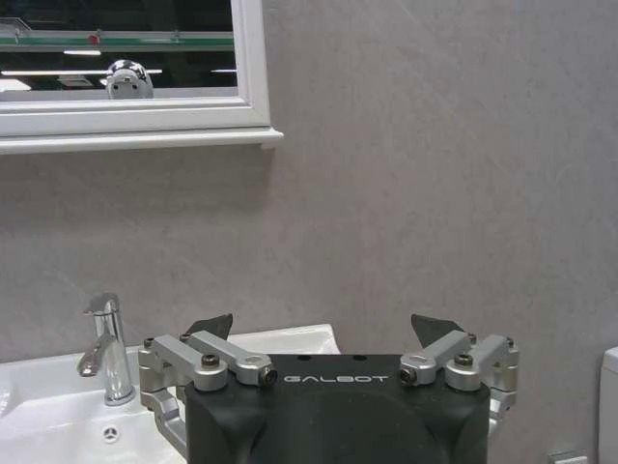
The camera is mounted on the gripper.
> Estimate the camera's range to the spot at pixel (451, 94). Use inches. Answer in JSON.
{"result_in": 30.5}
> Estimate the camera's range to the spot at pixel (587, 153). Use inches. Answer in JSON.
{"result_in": 33.3}
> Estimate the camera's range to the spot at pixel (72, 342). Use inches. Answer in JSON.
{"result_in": 27.4}
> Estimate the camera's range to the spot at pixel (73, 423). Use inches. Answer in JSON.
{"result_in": 23.6}
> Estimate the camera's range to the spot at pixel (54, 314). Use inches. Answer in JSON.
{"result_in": 27.0}
